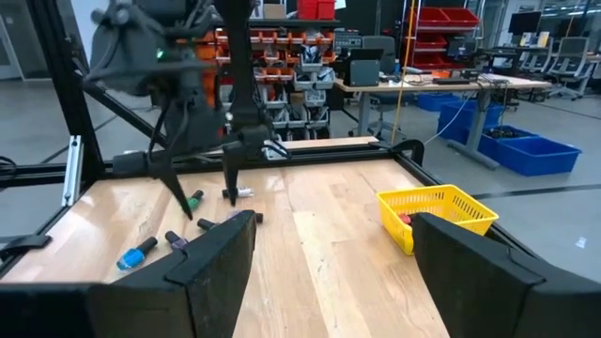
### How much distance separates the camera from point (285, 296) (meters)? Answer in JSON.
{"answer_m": 0.386}

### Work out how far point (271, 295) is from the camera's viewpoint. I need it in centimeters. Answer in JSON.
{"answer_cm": 38.8}

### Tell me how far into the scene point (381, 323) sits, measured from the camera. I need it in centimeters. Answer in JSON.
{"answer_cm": 35.0}

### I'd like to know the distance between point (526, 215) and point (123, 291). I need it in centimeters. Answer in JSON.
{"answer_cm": 260.6}

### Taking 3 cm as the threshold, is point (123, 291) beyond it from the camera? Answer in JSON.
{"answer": true}

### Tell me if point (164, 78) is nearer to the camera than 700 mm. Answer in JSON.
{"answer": true}

